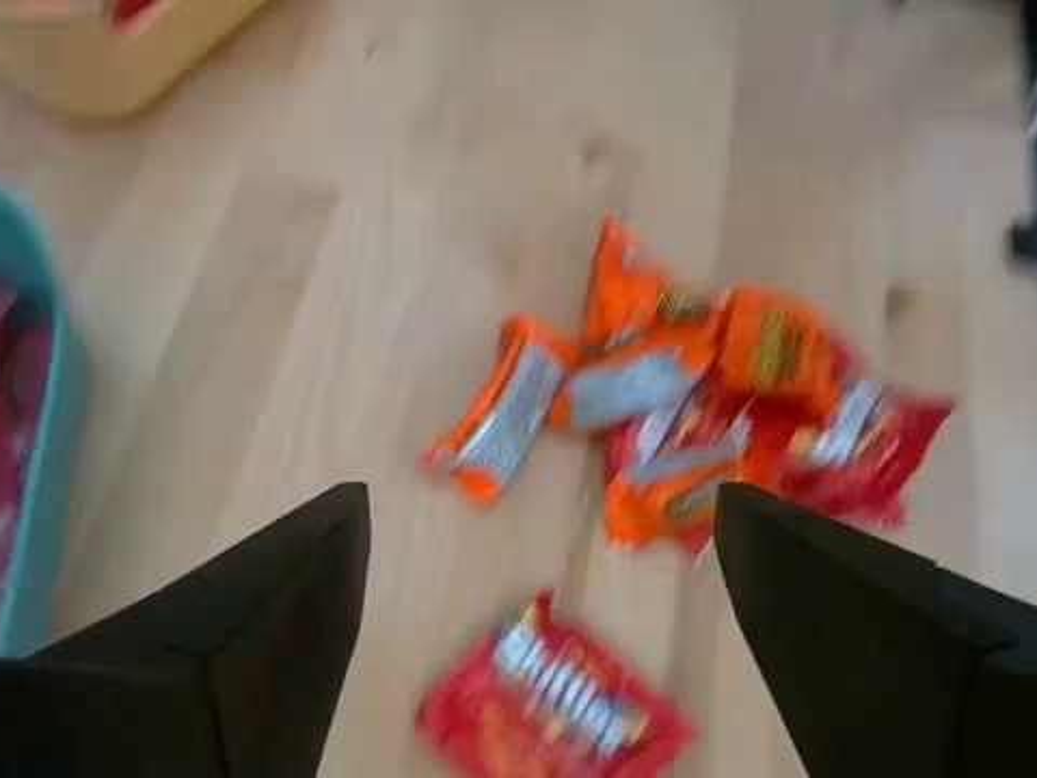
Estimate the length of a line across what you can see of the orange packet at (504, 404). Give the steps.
Actual size ~ 8.0 cm
Edges: (458, 480), (551, 329)
Apparent size = sqrt((551 - 458)**2 + (480 - 329)**2) = 177 px
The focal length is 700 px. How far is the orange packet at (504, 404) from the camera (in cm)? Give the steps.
Depth = focal length * actual size / apparent size = 700 * 8.0 / 177 = 31.6 cm
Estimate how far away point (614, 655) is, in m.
0.275
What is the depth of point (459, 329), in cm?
32.7
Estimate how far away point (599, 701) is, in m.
0.265
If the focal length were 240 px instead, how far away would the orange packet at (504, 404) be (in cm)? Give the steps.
Depth = focal length * actual size / apparent size = 240 * 8.0 / 177 = 10.8 cm
